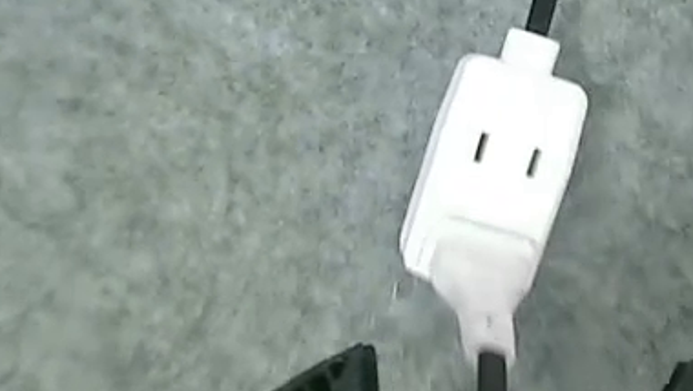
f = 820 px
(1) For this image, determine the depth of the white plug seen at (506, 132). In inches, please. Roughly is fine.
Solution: I'd say 7 in.
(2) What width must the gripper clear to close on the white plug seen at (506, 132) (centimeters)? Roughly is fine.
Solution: About 3 cm across.
